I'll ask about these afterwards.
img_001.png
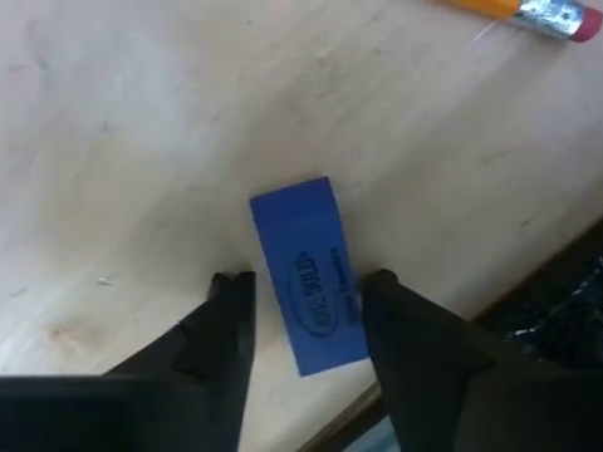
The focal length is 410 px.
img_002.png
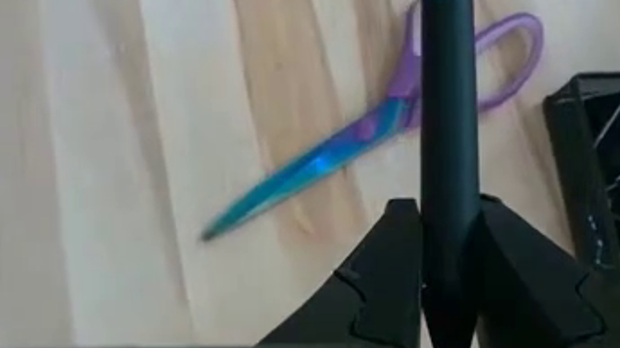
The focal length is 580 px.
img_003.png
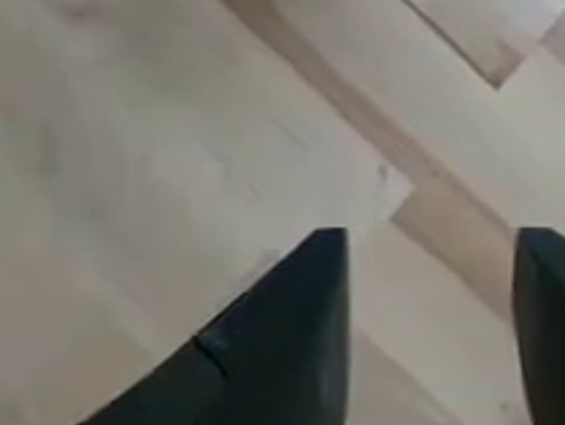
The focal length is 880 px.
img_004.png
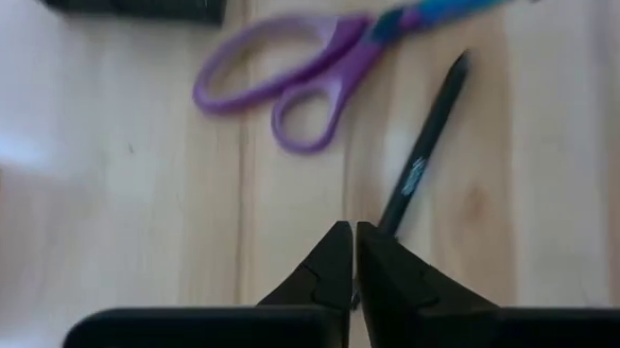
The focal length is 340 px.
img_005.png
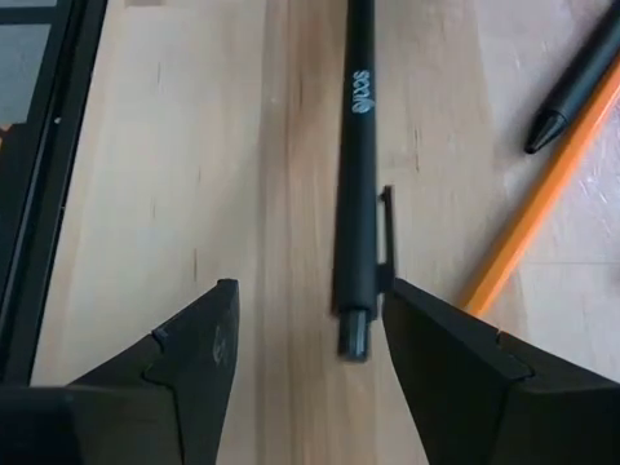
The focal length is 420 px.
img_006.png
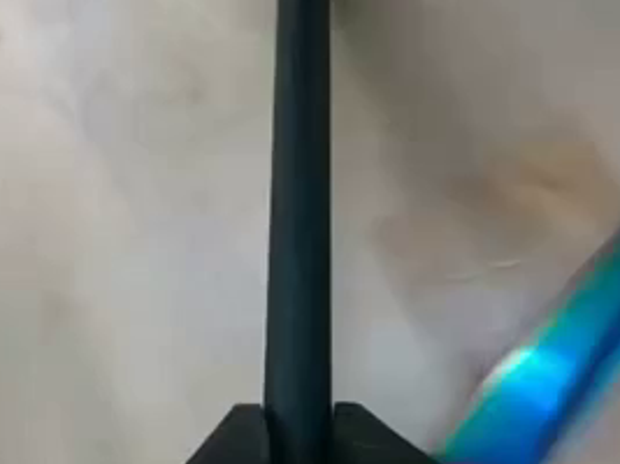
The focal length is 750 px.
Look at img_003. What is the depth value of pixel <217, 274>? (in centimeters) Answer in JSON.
{"answer_cm": 24.9}
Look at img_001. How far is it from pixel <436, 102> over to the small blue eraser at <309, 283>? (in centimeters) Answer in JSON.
{"answer_cm": 5.1}
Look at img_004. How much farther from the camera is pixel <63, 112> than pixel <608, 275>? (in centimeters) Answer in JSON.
{"answer_cm": 3.8}
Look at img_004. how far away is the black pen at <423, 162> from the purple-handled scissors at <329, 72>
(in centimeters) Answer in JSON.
{"answer_cm": 6.6}
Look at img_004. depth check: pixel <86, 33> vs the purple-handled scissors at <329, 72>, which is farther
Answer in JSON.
{"answer": "pixel <86, 33>"}
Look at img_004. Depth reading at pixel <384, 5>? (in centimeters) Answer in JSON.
{"answer_cm": 18.4}
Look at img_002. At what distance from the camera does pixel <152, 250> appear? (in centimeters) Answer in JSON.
{"answer_cm": 27.6}
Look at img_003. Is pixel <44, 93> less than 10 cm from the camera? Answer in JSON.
{"answer": false}
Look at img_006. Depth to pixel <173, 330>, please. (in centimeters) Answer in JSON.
{"answer_cm": 14.1}
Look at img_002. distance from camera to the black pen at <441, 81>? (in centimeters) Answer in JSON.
{"answer_cm": 9.9}
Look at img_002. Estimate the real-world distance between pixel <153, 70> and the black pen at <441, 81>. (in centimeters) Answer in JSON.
{"answer_cm": 22.4}
